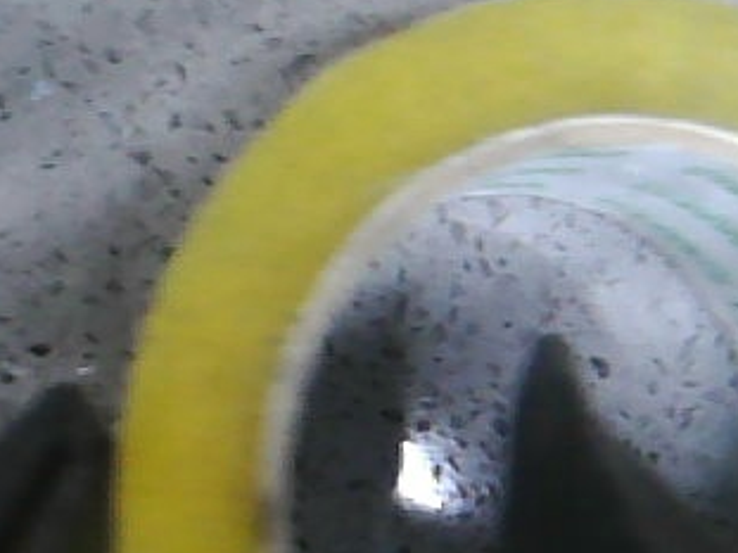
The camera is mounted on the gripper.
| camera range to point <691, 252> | 0.163 meters. |
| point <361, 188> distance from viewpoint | 0.119 meters. |
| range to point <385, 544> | 0.168 meters. |
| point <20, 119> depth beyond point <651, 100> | 0.038 meters. |
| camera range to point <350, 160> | 0.119 meters. |
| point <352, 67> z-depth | 0.122 meters. |
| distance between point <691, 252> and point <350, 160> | 0.065 meters. |
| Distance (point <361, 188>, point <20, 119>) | 0.067 meters. |
